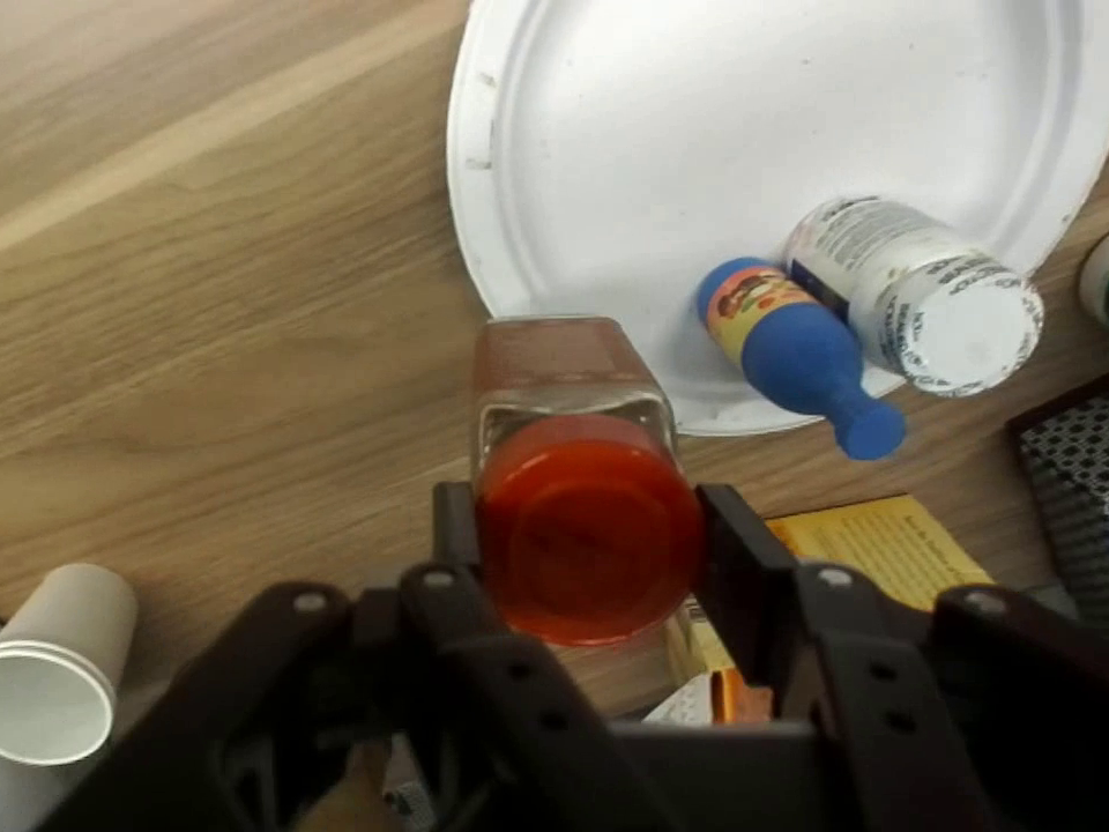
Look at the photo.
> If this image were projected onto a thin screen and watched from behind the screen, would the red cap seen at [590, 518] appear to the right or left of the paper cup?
Left
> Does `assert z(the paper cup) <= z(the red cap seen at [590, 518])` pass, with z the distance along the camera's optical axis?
No
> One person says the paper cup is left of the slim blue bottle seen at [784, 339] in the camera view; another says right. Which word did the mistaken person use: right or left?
Right
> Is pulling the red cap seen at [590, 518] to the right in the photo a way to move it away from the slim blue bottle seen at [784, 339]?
No
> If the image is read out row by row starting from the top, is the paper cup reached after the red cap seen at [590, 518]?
Yes
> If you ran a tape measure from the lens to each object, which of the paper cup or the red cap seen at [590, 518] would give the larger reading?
The paper cup
